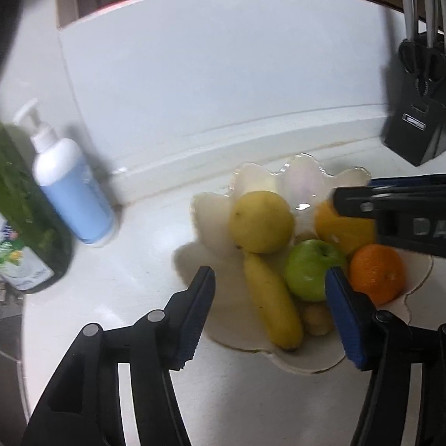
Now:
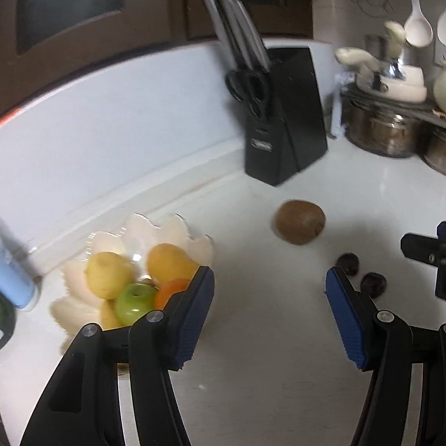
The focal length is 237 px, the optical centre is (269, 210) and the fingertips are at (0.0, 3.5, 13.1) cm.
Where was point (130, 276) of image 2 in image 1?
[291, 229]
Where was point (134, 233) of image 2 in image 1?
[297, 176]
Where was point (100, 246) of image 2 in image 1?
[249, 183]
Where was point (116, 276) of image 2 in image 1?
[279, 226]
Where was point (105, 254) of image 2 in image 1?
[270, 194]
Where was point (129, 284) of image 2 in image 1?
[292, 238]
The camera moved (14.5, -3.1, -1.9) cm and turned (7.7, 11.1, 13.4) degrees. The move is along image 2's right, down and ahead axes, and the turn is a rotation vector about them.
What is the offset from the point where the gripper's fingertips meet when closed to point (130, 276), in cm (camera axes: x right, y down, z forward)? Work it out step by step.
Match in image 1: (291, 229)
Lens distortion: too large to triangulate
Depth ≈ 22.9 cm
Right of the camera ≈ -15.8 cm
Down from the camera ≈ 7.5 cm
From the fingertips = (right, down, depth) − fingertips = (-15.8, 7.5, 22.9) − (0.0, 3.5, 13.1) = (-15.8, 4.0, 9.8) cm
If I closed now, would that point be between the fingertips? no
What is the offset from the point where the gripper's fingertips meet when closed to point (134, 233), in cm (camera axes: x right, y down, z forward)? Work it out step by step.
Match in image 1: (297, 176)
Lens distortion: too large to triangulate
Depth ≈ 26.1 cm
Right of the camera ≈ -16.9 cm
Down from the camera ≈ 2.8 cm
From the fingertips = (right, down, depth) − fingertips = (-16.9, 2.8, 26.1) − (0.0, 3.5, 13.1) = (-16.9, -0.7, 13.0) cm
If I closed now, would that point be between the fingertips? no
